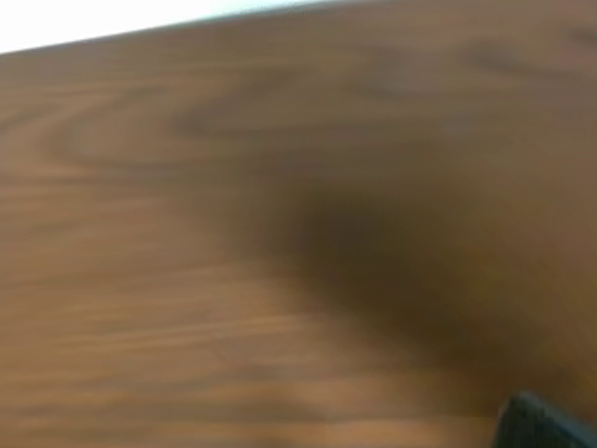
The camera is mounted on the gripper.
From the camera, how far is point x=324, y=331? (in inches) 14.7
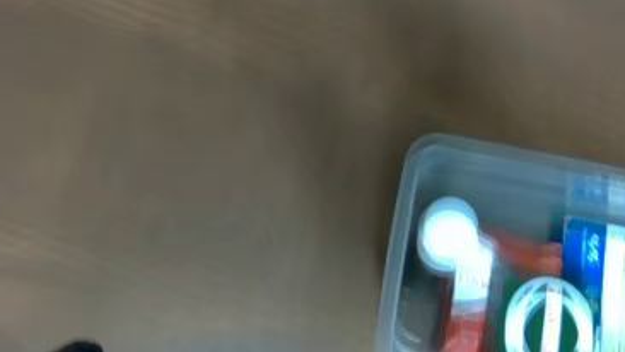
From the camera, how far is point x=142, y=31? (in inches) 17.3
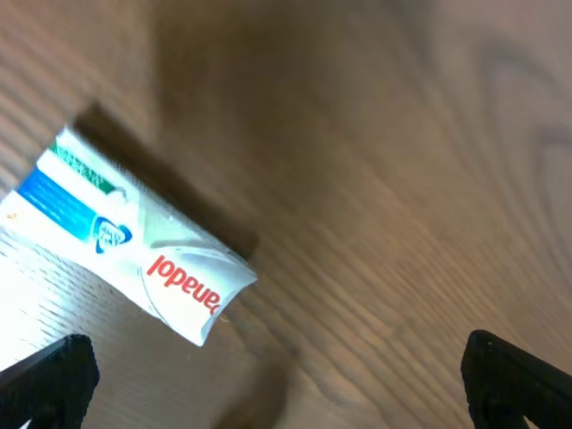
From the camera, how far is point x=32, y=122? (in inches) 7.1
